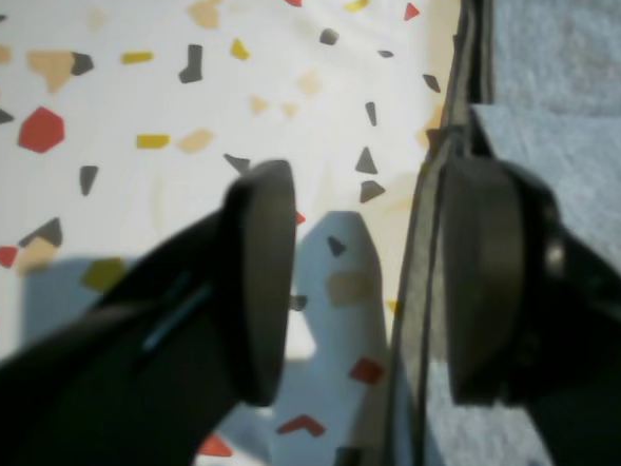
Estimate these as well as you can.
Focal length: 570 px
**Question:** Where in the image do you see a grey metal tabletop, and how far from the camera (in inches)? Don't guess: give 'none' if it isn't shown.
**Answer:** none

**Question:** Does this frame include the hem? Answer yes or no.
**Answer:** yes

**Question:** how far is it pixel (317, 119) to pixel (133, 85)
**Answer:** around 2.3 in

